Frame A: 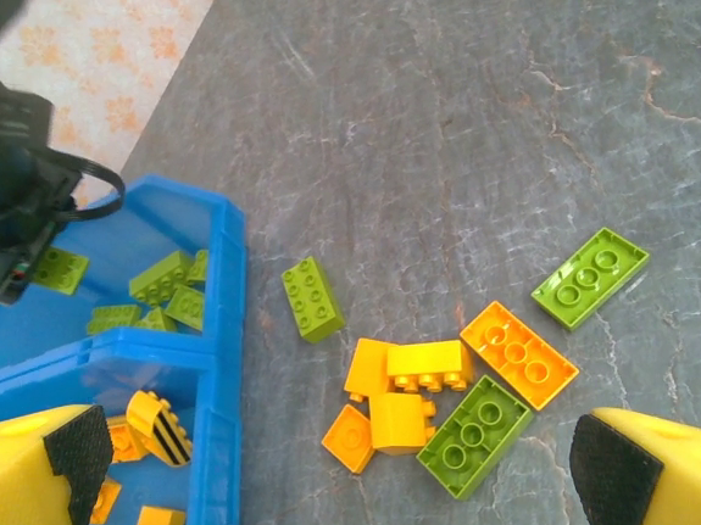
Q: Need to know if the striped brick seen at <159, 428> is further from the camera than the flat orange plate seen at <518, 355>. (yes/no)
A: yes
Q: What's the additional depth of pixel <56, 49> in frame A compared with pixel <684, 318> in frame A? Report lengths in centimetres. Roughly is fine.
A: 31 centimetres
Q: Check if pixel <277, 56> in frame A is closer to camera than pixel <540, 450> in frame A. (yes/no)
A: no
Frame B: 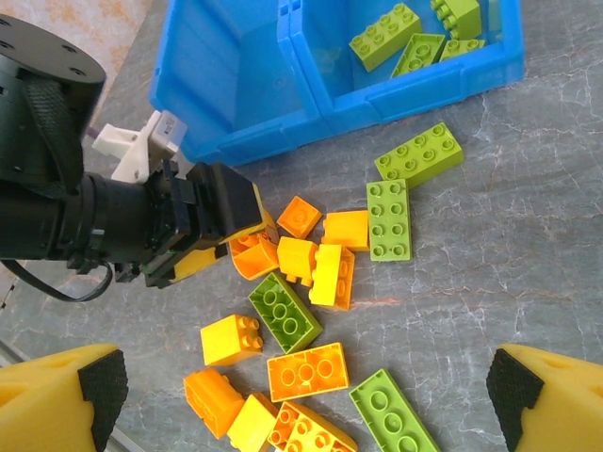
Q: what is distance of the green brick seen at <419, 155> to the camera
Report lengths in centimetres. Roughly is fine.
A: 30 centimetres
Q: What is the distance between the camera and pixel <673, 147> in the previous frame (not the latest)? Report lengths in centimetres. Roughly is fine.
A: 32 centimetres
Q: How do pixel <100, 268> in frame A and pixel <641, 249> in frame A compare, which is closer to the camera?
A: pixel <641, 249> in frame A
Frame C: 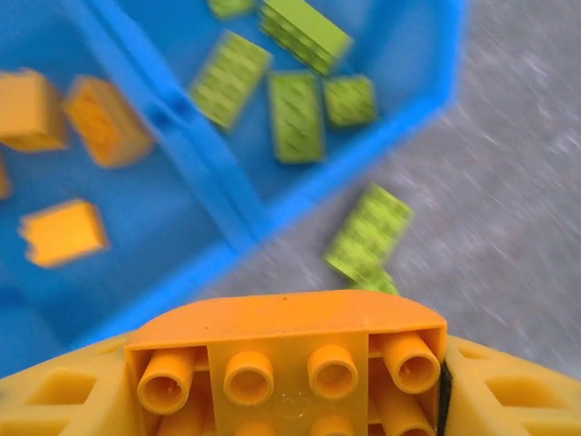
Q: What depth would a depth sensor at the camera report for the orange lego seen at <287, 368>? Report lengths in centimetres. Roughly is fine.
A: 7 centimetres
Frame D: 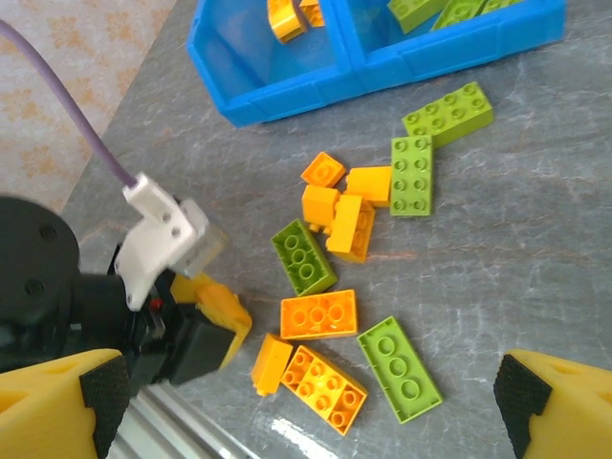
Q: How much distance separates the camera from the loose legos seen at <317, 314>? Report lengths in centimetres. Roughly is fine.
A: 30 centimetres
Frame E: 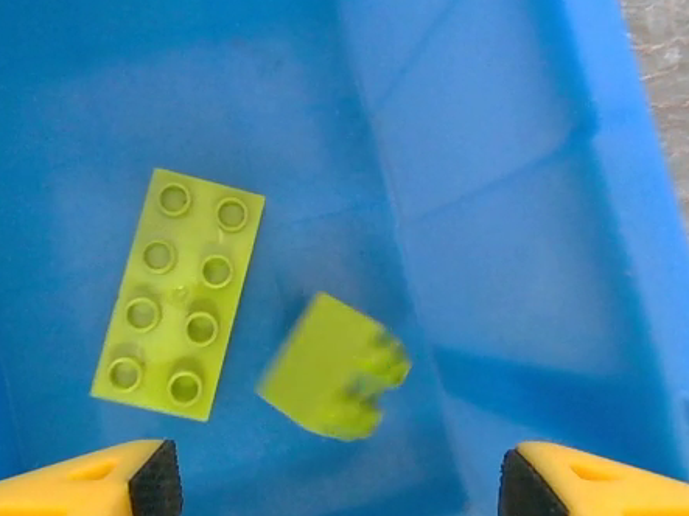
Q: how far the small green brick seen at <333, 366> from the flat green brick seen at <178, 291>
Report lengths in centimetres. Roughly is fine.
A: 5 centimetres
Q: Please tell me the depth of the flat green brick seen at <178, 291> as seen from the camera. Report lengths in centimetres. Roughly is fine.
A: 17 centimetres
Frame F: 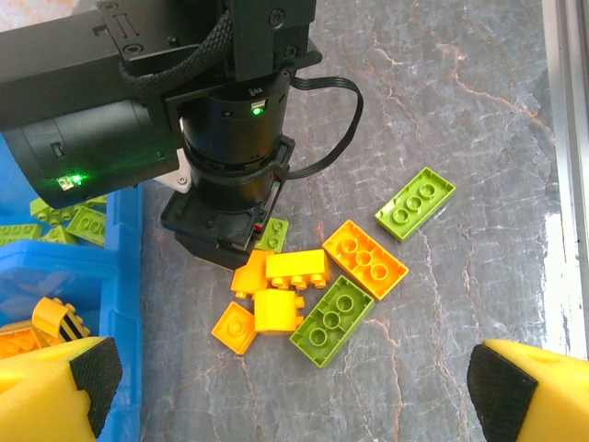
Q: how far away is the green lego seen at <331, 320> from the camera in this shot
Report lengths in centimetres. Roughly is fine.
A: 28 centimetres
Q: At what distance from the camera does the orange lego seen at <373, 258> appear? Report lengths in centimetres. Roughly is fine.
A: 29 centimetres
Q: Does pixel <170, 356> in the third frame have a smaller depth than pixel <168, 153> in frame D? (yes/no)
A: yes
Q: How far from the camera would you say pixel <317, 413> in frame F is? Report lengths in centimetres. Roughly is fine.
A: 27 centimetres
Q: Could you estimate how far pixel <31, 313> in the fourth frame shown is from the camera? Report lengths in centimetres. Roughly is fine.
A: 16 centimetres
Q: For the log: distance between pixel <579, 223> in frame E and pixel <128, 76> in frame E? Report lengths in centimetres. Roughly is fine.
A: 15 centimetres
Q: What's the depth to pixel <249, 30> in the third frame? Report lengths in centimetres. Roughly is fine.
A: 29 centimetres
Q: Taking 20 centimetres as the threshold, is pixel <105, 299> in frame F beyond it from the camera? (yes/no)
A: yes
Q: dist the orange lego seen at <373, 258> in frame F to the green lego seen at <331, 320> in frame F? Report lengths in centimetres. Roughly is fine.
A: 6 centimetres
